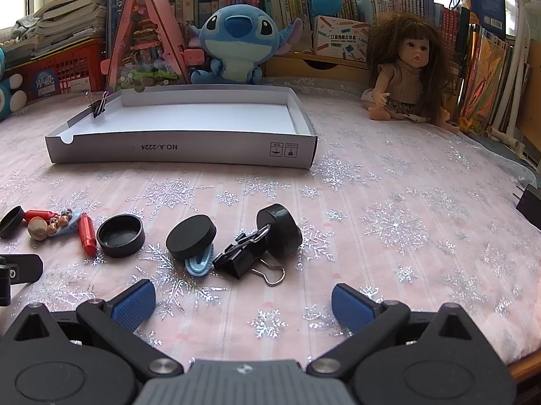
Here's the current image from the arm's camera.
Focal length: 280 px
### Of the two upright gridlines in a rule-of-thirds overlay, which one, left or right, is more distant from the doll near (408, 69)?
Left

### In Hebrew reading order, which of the black binder clip near (98, 107) or the doll near (408, 69) would be read first?
The doll

### Suppose each object is pasted where the other one was. Is the black disc near (191, 237) now to the right or left of the black binder clip near (98, 107)?
Left

### After spinning the image a full circle, would the shallow white box near (182, 154) lie left or right of centre?
Left

### If a radar at the camera scanned the scene, which of the black disc near (191, 237) or the black binder clip near (98, 107) would give the shorter echo delay?
The black disc

